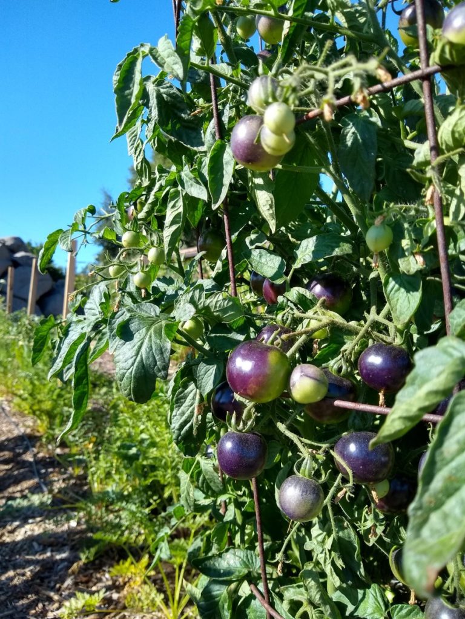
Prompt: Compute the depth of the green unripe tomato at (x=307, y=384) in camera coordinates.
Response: 48.2 cm

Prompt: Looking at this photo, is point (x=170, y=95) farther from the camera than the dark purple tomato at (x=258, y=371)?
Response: yes

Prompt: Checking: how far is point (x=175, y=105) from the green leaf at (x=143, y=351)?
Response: 20.6 cm

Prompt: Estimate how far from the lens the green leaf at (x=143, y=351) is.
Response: 55.3 cm

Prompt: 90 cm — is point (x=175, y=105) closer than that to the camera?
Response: yes

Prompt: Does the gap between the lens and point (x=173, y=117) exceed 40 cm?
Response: yes

